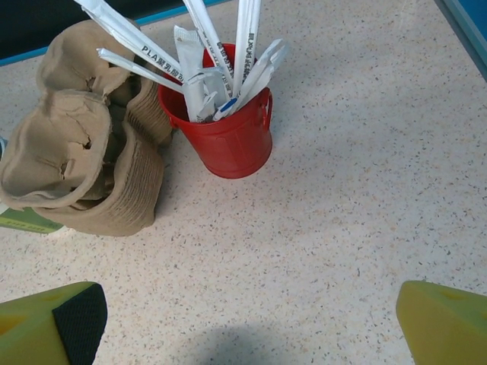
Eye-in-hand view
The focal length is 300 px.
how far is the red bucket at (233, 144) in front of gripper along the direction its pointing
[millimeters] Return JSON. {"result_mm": 209}
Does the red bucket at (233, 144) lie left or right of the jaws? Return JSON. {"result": "left"}
